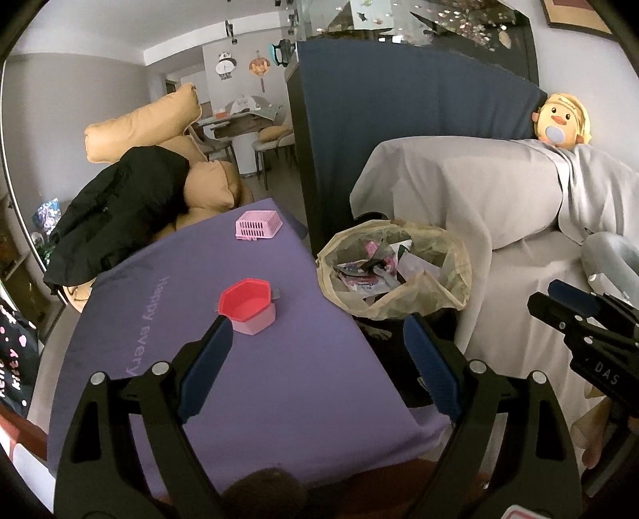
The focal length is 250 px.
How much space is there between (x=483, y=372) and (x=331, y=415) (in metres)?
0.16

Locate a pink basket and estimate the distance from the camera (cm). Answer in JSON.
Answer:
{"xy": [258, 224], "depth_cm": 43.5}

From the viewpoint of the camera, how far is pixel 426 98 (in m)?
0.50

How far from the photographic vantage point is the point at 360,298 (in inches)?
11.31

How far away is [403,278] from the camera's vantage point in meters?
0.34

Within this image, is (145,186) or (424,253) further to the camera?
(145,186)

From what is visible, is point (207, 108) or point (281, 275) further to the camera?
point (207, 108)

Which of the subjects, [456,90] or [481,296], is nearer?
[481,296]

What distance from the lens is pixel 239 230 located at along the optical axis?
45.2 cm

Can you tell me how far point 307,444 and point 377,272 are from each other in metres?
0.24

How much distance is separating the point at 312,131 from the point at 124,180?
2.339ft

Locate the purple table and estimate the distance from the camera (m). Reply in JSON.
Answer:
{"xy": [248, 383], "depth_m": 0.216}

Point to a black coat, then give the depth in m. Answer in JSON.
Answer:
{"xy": [120, 208], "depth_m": 0.595}

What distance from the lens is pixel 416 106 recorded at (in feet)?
1.66

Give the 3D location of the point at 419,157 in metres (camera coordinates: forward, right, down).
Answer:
(0.387, 0.184, -0.175)

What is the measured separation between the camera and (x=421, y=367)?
8.6 centimetres

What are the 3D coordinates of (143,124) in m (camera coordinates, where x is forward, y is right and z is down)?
(0.816, -0.814, -0.614)

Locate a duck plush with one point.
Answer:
(561,120)

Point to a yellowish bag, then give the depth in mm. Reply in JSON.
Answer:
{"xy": [393, 276], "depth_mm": 336}

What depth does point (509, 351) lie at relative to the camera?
10.24 inches

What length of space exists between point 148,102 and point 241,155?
8.433ft

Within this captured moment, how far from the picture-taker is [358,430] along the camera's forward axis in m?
0.16
